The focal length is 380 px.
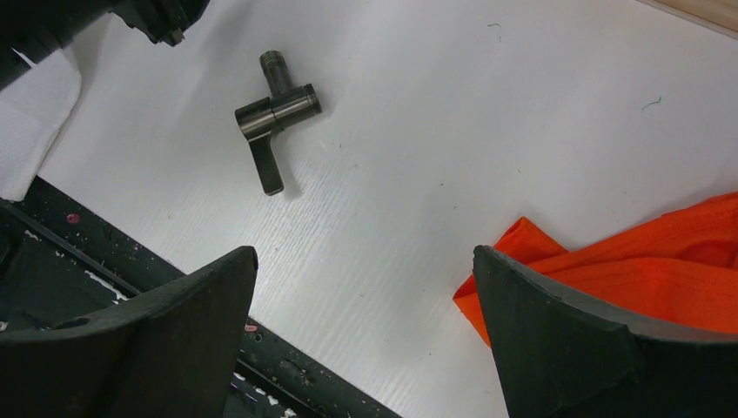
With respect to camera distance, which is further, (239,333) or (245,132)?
(245,132)

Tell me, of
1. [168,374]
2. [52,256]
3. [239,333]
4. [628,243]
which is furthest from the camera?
[52,256]

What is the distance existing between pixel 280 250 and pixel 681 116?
0.33 m

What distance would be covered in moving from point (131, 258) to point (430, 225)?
0.26 meters

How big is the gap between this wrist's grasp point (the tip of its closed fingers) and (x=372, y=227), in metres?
0.15

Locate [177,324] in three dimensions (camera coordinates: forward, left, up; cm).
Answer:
(8.9, 4.5, -2.7)

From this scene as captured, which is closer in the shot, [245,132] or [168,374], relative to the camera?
[168,374]

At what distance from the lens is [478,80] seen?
30.2 cm

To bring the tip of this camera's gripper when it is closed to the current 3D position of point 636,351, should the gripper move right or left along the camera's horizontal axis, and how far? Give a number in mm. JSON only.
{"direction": "right", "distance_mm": 44}

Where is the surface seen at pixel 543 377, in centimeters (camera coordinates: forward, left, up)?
(9.1, -4.3, -4.1)

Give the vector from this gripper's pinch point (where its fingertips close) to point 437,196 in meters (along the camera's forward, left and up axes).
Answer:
(0.149, -0.057, 0.028)

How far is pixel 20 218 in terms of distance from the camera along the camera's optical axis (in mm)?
338

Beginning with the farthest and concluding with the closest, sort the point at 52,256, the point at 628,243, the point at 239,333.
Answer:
the point at 52,256
the point at 628,243
the point at 239,333

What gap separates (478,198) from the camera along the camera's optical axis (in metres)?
0.29

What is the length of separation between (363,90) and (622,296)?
9.76 inches

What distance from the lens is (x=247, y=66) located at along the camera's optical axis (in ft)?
1.06

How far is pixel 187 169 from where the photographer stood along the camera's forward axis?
32.2 centimetres

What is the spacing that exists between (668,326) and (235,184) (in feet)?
0.99

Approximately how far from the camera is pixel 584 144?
29.0cm

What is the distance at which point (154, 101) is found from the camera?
32.9cm

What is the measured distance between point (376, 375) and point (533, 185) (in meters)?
0.19

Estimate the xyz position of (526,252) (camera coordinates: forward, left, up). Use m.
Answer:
(0.278, -0.119, -0.032)

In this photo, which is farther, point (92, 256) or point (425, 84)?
point (92, 256)

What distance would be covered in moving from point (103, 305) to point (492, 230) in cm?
33.0

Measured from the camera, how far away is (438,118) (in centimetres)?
30.3

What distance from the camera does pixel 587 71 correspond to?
0.962ft

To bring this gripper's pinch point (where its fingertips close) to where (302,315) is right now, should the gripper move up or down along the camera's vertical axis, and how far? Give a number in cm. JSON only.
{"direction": "down", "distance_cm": 6.8}
